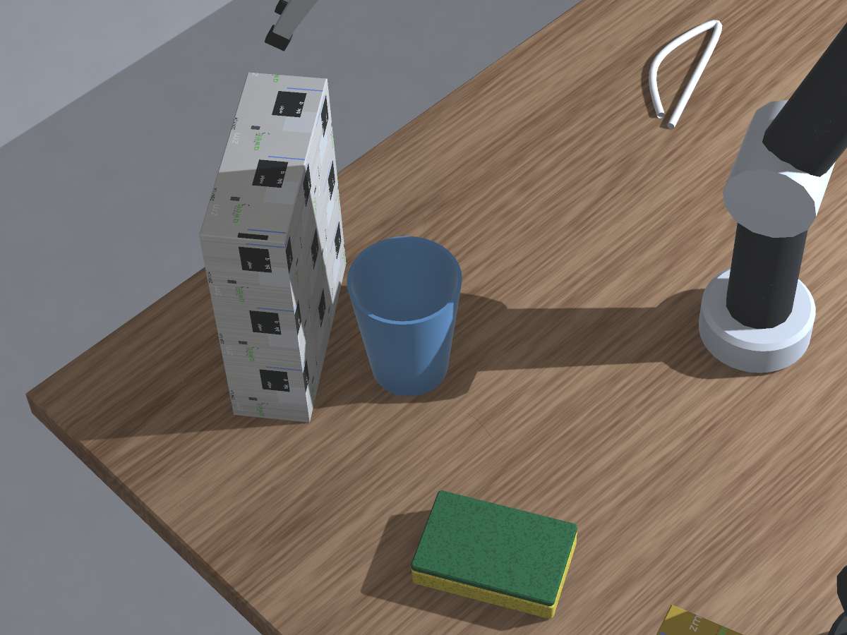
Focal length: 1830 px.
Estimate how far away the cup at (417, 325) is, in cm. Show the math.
Physical size ≈ 12.1 cm
Edges: (391, 238), (436, 386)
Apparent size = √((436 - 391)² + (386 - 238)²) = 155 px
Depth = focal length × physical size / apparent size = 1830 × 12.1 / 155 = 142.9 cm
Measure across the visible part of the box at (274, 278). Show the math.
Physical size ≈ 26.2 cm
Edges: (254, 73), (289, 419)
Apparent size = √((289 - 254)² + (419 - 73)²) = 348 px
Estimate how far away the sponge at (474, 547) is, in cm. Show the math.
Physical size ≈ 10.6 cm
Edges: (422, 534), (567, 572)
Apparent size = √((567 - 422)² + (572 - 534)²) = 150 px
Depth = focal length × physical size / apparent size = 1830 × 10.6 / 150 = 129.3 cm
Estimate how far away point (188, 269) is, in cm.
250.6
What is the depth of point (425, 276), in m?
1.391
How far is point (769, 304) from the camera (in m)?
1.369
